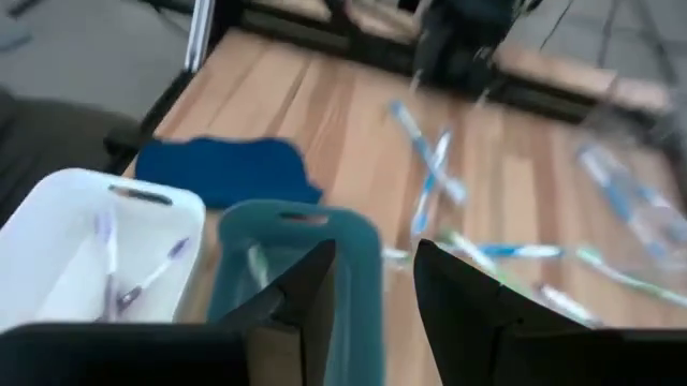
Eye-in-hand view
For alignment with the teal tray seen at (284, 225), would you move the gripper left or right?
left
Determine whether the toothbrush seen at (175, 253) is within 14 centimetres of the end-effector fingertips.
Nope
How far to go forward till I'm level with the teal tray? I need it in centimetres. No need to be exact. Digits only.
21
